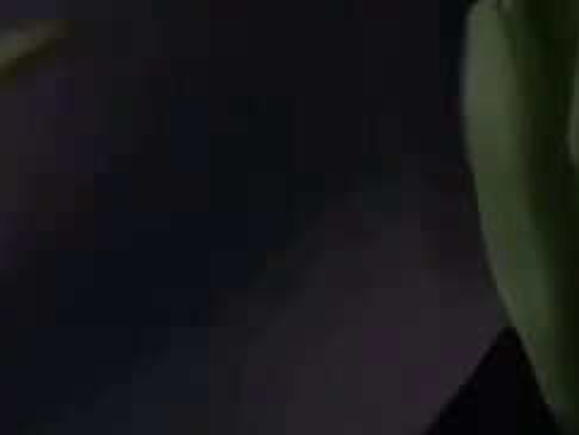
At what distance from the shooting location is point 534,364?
86 mm

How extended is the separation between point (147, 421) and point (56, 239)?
5.2 cm

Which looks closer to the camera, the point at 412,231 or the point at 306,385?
the point at 412,231

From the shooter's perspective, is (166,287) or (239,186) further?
(166,287)

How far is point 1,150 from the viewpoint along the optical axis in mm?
211

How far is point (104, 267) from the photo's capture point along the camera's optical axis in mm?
205

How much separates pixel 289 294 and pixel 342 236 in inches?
0.85

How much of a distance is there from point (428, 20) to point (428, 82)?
0.011 m

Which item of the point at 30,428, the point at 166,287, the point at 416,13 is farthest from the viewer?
the point at 30,428

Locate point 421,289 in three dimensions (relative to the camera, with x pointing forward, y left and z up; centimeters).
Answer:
(15.1, -2.6, -1.4)

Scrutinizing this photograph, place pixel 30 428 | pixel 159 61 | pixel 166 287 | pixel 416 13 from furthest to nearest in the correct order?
pixel 30 428 > pixel 166 287 > pixel 159 61 > pixel 416 13

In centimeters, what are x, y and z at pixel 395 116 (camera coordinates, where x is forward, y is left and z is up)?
(14.1, -1.9, 1.8)

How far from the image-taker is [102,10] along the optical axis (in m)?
0.174

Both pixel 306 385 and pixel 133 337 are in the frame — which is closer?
pixel 306 385

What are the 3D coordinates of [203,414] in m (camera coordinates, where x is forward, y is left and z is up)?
(0.204, 0.020, -0.049)

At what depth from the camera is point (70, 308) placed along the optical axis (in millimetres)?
219

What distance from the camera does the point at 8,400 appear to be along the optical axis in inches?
9.95

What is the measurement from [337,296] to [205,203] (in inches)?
1.40

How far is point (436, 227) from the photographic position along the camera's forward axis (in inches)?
5.69

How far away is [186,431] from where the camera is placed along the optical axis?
211 millimetres

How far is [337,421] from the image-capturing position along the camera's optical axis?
0.178 m

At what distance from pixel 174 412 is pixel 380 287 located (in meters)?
0.079

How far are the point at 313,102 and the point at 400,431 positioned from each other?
7.2cm
